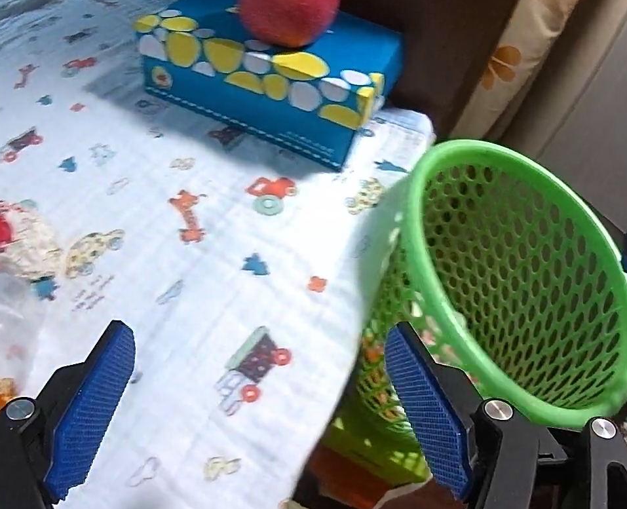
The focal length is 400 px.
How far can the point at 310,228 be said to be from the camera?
30.5cm

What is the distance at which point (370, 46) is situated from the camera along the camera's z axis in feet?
1.089

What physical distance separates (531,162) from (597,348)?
19.6cm

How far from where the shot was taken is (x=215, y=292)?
0.843ft

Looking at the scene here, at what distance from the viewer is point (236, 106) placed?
33.4 cm

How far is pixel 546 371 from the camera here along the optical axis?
0.366 metres

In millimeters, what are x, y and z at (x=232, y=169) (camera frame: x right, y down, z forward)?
(-66, -70, 325)

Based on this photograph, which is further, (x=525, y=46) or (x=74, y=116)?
(x=525, y=46)

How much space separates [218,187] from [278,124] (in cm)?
7.7

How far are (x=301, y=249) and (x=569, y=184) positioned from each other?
59.1 centimetres

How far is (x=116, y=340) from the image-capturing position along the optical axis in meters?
0.098

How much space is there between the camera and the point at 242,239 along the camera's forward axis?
0.935 feet

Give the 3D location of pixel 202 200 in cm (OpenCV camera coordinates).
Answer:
(-8.5, -4.1, 29.9)

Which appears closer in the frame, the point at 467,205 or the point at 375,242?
the point at 375,242

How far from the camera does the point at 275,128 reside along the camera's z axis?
33.9cm

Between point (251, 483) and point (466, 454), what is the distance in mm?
163

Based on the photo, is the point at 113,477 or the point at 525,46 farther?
the point at 525,46
